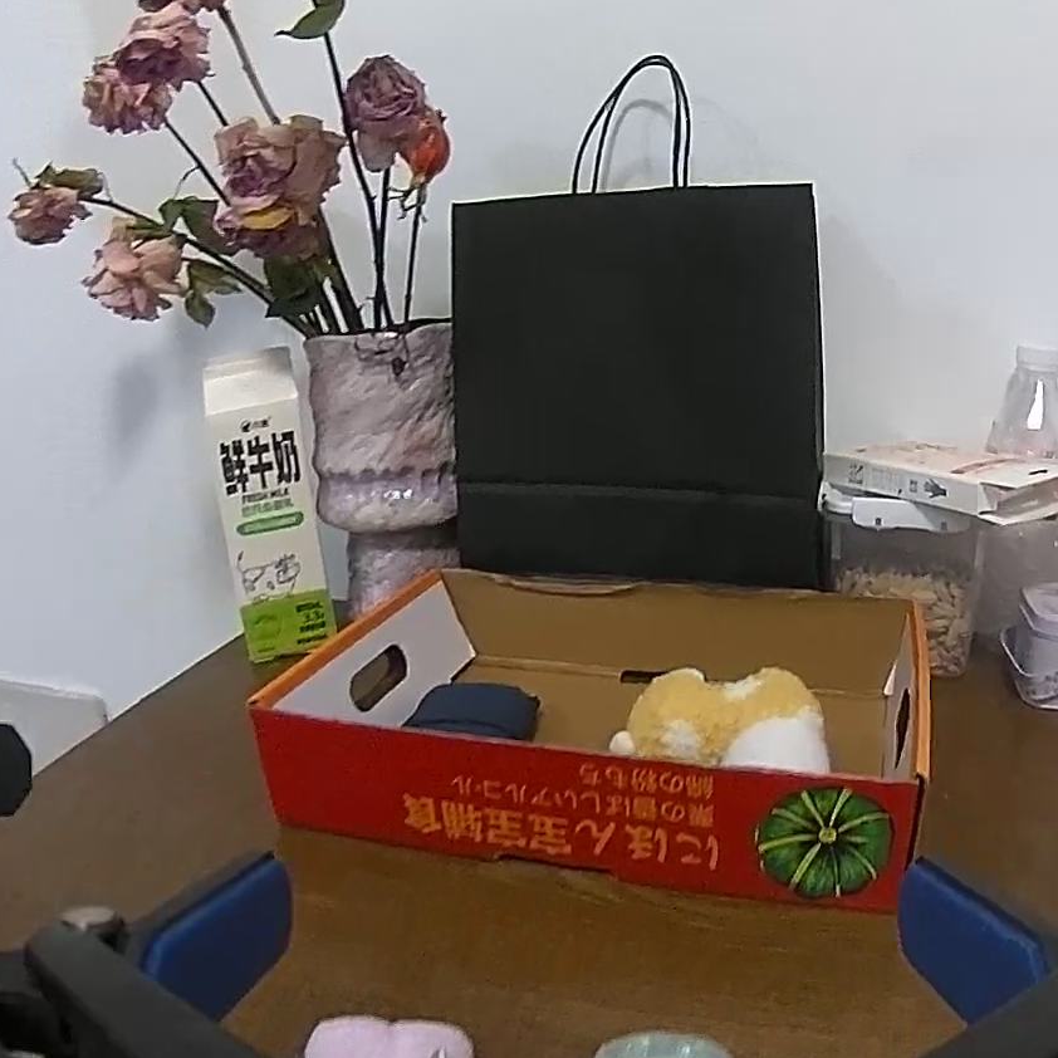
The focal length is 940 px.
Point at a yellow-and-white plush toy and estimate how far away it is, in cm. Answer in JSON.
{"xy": [767, 719], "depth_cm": 45.6}
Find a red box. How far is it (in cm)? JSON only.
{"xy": [341, 764], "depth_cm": 44.0}
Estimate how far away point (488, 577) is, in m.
0.634
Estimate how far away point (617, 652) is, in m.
0.626
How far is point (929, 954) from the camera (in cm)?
11.7
